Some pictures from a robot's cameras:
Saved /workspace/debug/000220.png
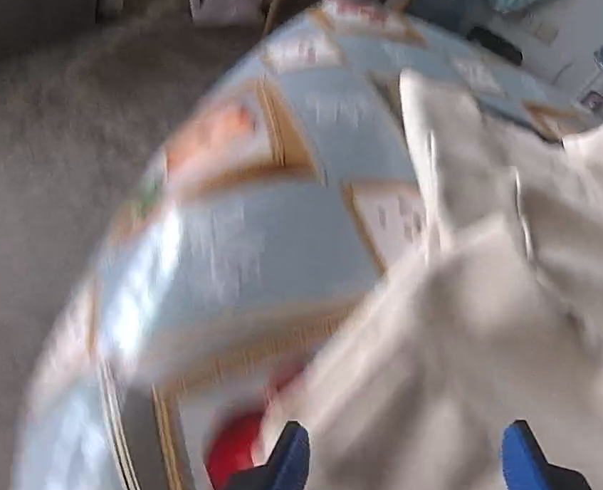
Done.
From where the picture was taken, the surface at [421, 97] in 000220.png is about 30 centimeters away.
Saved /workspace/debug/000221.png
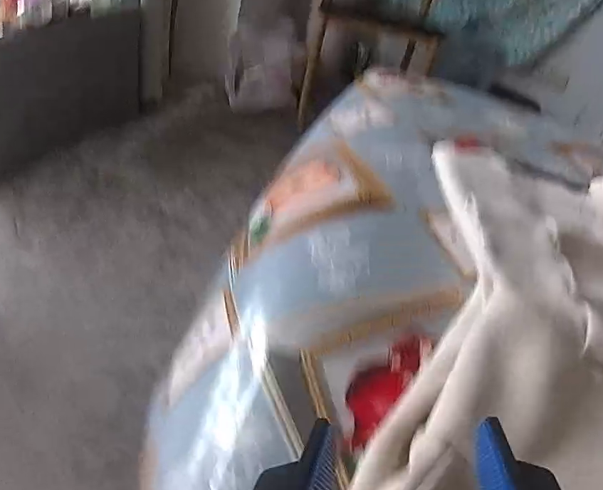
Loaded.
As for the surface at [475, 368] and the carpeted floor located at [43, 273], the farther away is the carpeted floor located at [43, 273].
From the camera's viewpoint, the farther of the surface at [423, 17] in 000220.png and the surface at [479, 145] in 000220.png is the surface at [423, 17] in 000220.png.
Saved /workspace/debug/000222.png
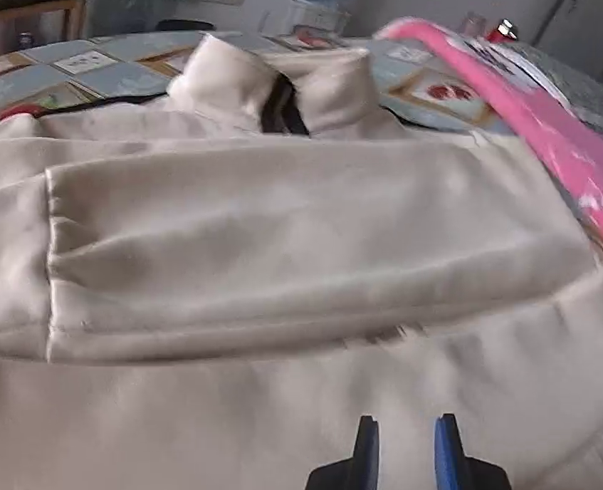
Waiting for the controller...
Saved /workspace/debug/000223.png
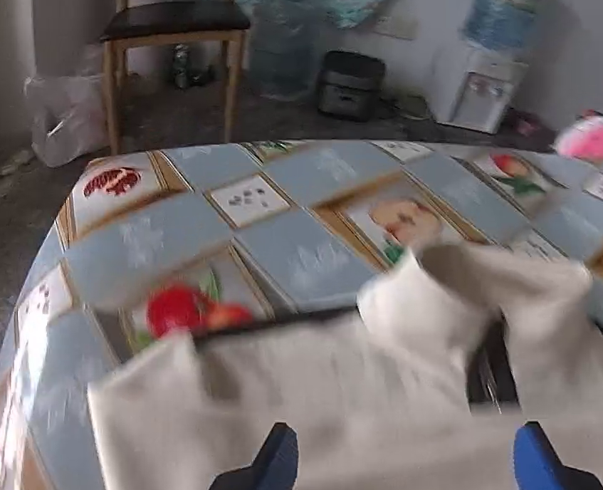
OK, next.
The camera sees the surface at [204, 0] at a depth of 124 centimeters.
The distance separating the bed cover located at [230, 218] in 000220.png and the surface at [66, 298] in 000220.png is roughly 58 centimeters.
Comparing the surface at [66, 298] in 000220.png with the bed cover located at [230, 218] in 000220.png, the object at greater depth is the surface at [66, 298] in 000220.png.
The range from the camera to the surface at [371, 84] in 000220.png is 34 centimeters.
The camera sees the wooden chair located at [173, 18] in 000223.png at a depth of 107 centimeters.
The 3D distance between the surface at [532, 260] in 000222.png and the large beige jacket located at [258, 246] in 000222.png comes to 17 centimeters.
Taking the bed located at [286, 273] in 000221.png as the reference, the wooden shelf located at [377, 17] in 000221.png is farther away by 101 centimeters.
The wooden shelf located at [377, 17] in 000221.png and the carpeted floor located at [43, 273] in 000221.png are 117 centimeters apart.
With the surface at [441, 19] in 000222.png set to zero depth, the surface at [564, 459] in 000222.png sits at -186 centimeters.
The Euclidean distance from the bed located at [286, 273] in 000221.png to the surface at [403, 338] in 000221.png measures 8 centimeters.
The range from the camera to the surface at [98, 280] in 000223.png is 31 centimeters.
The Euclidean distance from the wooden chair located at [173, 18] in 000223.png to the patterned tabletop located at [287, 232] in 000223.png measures 100 centimeters.
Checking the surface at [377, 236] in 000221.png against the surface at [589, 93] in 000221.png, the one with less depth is the surface at [377, 236] in 000221.png.
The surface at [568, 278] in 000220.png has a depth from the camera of 24 centimeters.
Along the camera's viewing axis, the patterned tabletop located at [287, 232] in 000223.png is 37 centimeters out.
